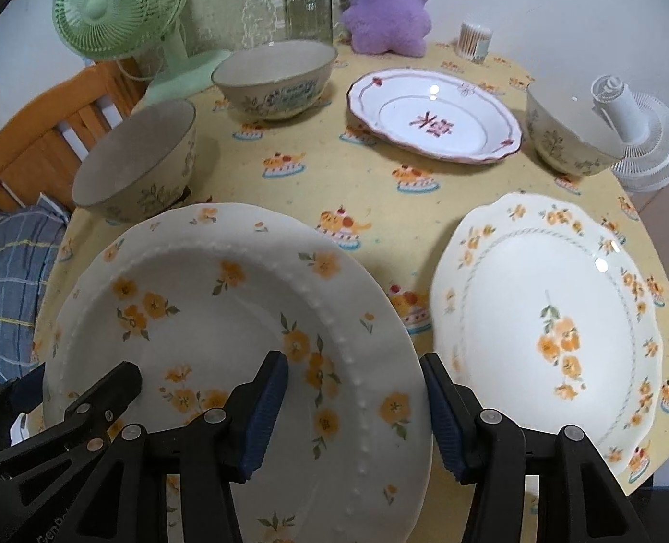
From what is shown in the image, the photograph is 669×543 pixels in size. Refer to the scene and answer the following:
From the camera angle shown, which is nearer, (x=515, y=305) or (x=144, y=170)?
(x=515, y=305)

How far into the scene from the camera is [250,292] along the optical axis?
13.1 cm

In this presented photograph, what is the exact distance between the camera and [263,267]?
0.12 meters

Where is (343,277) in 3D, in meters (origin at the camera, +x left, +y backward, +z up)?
(-0.003, -0.117, -0.002)

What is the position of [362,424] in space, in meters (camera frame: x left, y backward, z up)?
(-0.009, -0.093, -0.053)

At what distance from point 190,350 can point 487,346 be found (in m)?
0.17

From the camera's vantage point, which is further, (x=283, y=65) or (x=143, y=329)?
(x=283, y=65)

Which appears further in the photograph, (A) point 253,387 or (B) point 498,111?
(B) point 498,111

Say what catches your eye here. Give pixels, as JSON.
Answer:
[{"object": "green fan", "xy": [119, 8]}, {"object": "white fan", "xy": [642, 137]}]

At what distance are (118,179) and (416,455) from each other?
30.3 centimetres

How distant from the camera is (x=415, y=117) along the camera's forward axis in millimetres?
272

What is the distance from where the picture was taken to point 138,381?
122mm

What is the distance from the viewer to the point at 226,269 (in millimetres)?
130

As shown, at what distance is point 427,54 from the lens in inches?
14.95

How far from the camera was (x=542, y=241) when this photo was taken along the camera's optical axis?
7.35 inches

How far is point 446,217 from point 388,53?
1.142ft

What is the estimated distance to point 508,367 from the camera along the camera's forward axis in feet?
0.50

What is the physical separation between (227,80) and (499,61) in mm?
488
